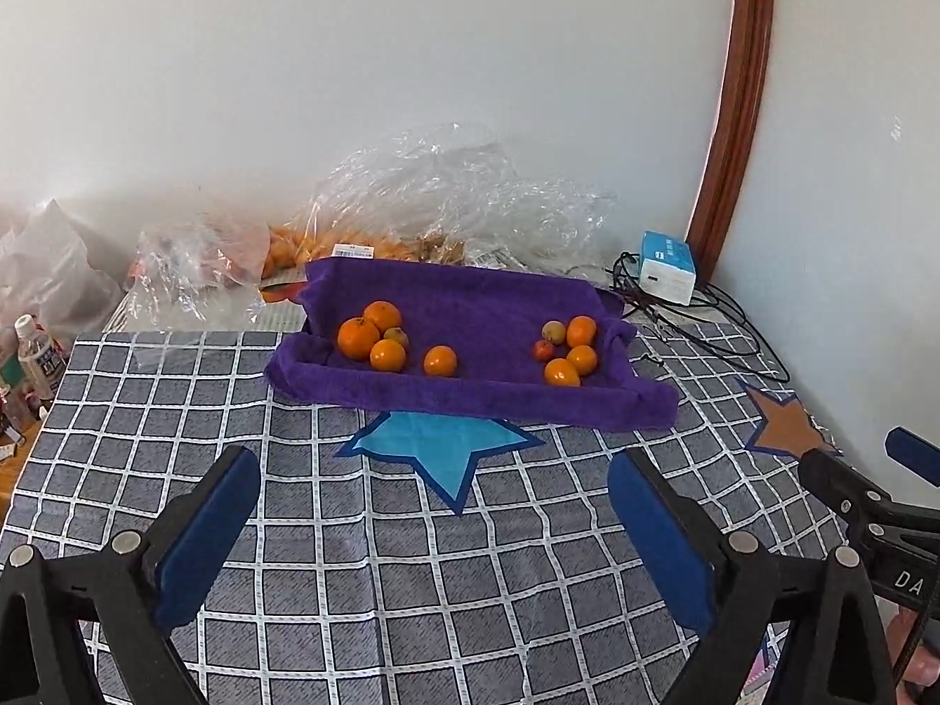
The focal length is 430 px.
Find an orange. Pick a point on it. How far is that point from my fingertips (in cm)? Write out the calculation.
Where the fingertips would meet: at (433, 440), depth: about 13.1 cm
Orange: at (357, 336), depth: about 40.7 cm
Forward = object depth - fingertip depth = 40.7 - 13.1 = 27.6 cm
Right of the fingertips: about -7.3 cm
Down from the fingertips: about -2.7 cm
Distance = sqrt(forward^2 + right^2 + down^2) = sqrt(27.6^2 + (-7.3)^2 + (-2.7)^2) = 28.7 cm
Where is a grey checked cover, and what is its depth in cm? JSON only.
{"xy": [365, 618], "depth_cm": 22.5}
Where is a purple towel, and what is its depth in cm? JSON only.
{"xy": [490, 314], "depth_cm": 50.9}
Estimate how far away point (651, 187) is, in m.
0.66
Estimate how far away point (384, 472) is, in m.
0.33
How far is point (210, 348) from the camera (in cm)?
40.6
